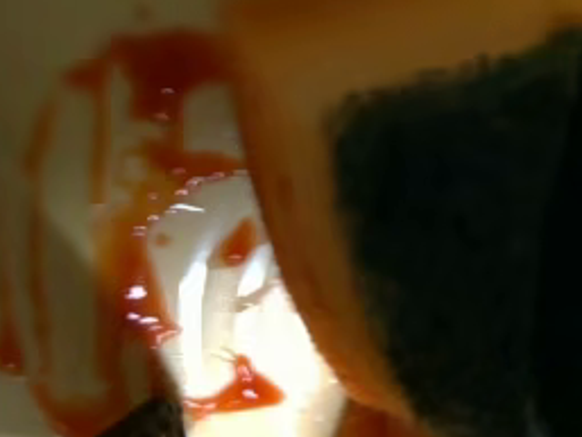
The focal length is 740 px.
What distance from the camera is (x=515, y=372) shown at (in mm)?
64

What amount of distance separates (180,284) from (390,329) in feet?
0.12

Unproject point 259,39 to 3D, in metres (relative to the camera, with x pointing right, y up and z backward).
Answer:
(-0.003, 0.018, -0.073)

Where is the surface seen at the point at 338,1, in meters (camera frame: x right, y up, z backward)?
(0.005, 0.022, -0.074)

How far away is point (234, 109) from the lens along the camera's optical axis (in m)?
0.08

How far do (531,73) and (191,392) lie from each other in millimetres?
64

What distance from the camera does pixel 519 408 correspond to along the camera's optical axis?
2.59 inches

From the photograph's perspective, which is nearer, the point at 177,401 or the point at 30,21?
the point at 30,21

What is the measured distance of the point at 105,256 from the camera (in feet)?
0.29

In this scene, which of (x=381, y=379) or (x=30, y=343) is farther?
(x=30, y=343)

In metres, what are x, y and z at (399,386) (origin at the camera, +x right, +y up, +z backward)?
(0.010, -0.014, -0.064)

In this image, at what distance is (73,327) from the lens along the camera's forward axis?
91mm

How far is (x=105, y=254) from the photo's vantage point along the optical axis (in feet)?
0.29

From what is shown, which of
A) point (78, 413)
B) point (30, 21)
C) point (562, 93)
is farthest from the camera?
point (78, 413)

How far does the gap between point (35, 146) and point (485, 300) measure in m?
0.05

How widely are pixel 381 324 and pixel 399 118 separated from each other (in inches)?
0.70

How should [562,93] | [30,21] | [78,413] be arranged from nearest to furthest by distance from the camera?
[562,93] < [30,21] < [78,413]

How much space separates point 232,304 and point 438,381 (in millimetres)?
36

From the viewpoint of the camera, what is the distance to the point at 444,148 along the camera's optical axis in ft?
0.18

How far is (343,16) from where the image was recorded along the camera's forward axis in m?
0.07

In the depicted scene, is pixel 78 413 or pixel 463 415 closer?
pixel 463 415

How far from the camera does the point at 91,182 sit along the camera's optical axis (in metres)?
0.08
